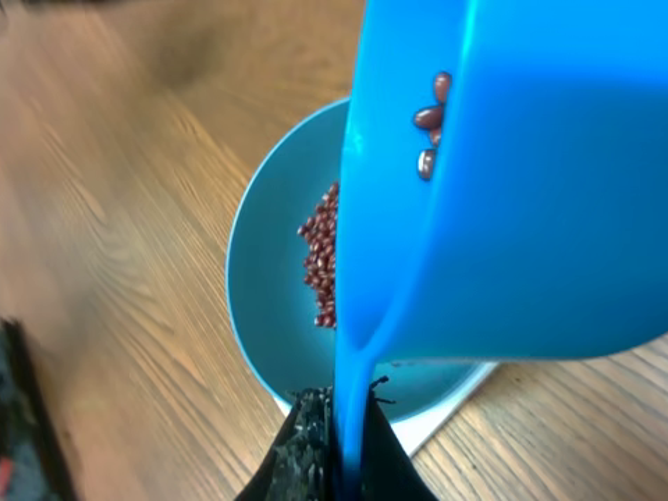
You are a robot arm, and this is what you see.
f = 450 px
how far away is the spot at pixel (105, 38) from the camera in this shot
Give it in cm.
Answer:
62.7 cm
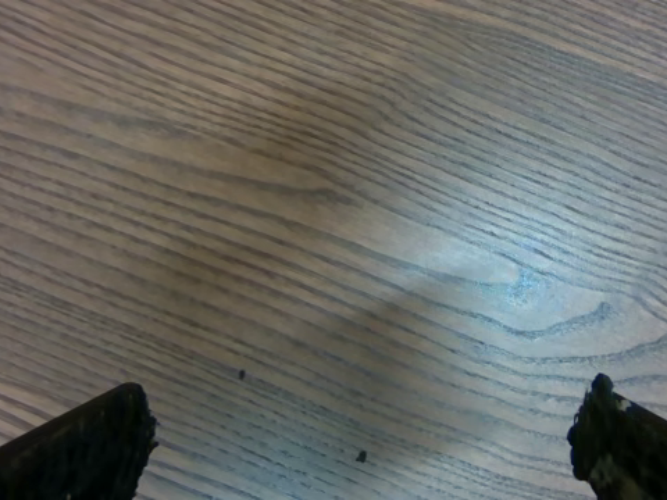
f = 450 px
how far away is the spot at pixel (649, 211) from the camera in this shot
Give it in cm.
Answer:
17.2 cm
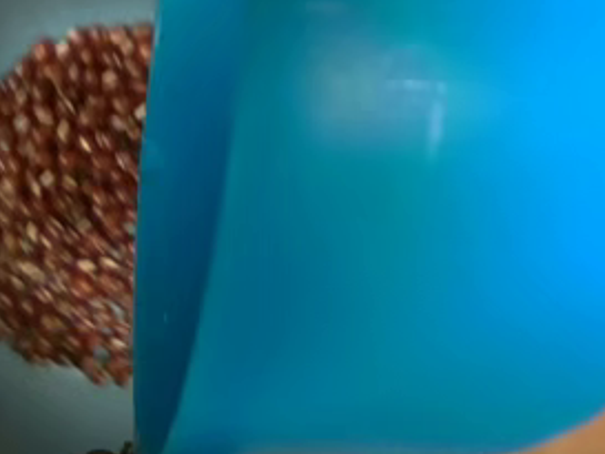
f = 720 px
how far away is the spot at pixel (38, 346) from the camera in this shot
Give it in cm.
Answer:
21.8 cm
